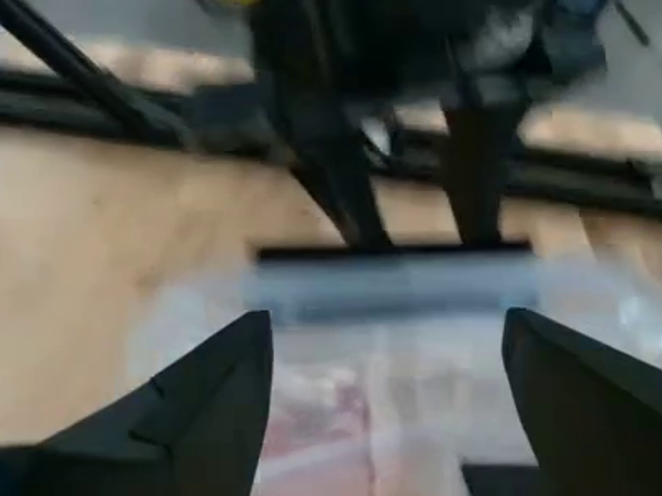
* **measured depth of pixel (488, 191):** 9.4 inches
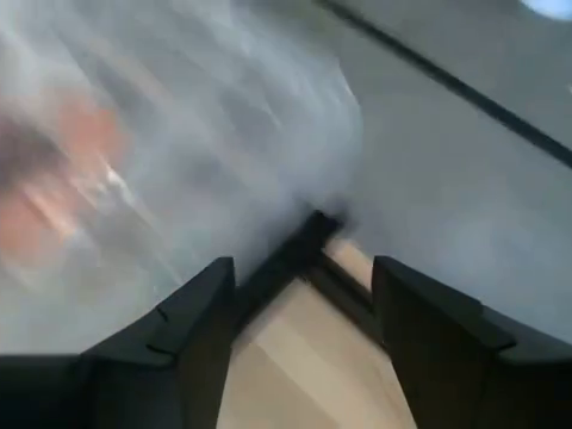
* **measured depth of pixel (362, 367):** 9.8 inches
